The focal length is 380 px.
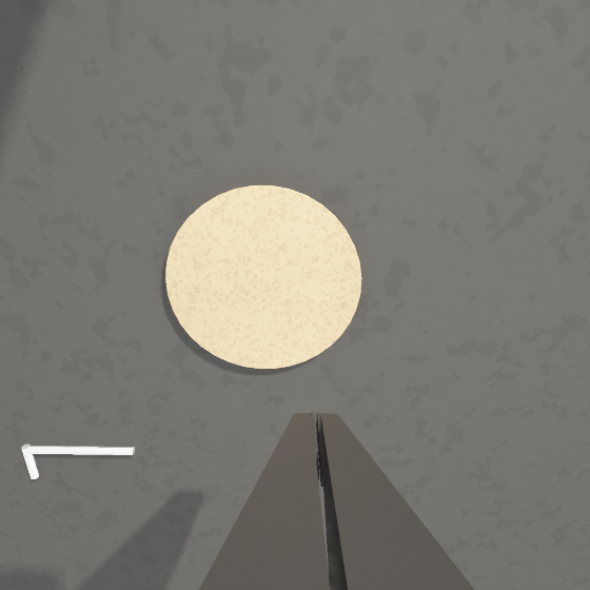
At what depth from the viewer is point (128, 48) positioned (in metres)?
0.135

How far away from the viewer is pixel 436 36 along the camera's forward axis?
135 millimetres

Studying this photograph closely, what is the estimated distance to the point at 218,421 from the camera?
0.201 meters

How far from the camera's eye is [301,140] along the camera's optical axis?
14.8 cm

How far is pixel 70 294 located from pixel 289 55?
0.135 metres

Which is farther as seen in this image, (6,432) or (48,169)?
(6,432)

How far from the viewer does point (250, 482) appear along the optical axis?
21.9cm

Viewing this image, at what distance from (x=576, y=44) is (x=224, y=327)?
0.569ft

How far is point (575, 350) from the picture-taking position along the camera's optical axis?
0.617ft

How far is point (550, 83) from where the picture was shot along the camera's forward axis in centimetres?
14.2

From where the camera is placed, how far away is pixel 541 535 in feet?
0.795

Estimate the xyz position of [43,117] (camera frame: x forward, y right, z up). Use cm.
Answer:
(14.3, -9.4, 6.6)

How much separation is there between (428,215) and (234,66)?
95 mm

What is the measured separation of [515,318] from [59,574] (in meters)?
0.317

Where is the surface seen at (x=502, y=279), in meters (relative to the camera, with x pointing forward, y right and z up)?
(0.172, 0.094, 0.007)

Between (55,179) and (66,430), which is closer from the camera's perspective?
(55,179)

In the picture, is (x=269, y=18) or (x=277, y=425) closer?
(x=269, y=18)
